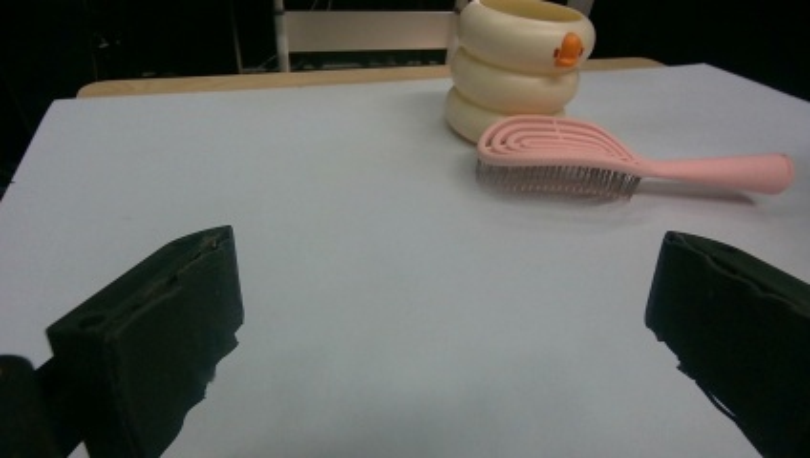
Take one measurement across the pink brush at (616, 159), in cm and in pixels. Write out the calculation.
Physical size ≈ 22.6 cm
Endpoints: (478, 149), (794, 173)
Apparent size = sqrt((794 - 478)^2 + (173 - 149)^2) = 317 px
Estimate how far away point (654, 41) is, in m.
1.346
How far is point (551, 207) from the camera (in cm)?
28.4
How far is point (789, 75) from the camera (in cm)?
106.7
